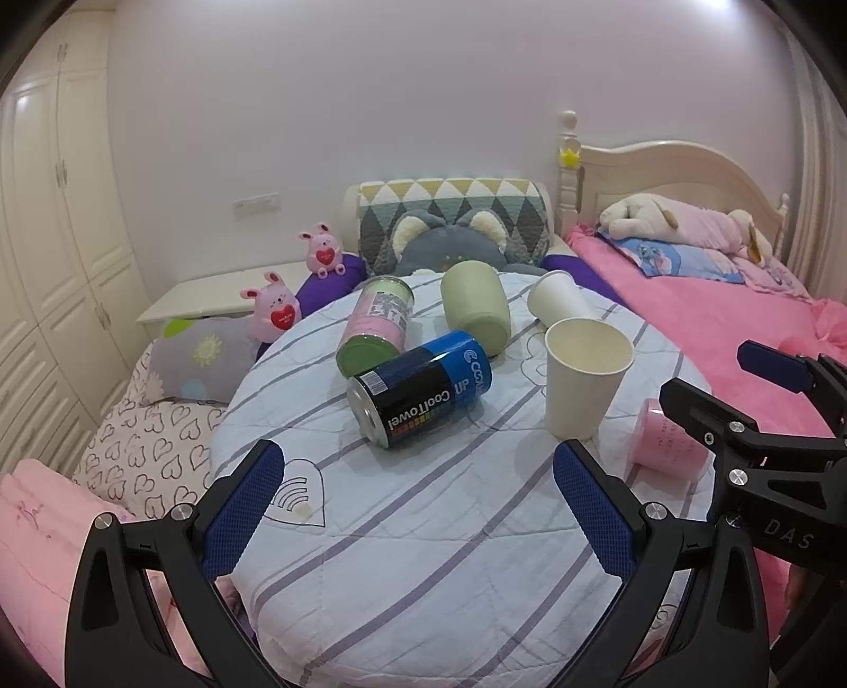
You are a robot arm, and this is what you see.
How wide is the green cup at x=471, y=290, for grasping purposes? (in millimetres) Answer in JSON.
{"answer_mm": 71}
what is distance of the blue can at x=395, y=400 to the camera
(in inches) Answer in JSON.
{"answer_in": 9.3}
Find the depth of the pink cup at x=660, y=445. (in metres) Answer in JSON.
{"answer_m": 0.186}
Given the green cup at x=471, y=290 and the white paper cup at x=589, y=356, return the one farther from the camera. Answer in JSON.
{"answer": "green cup"}
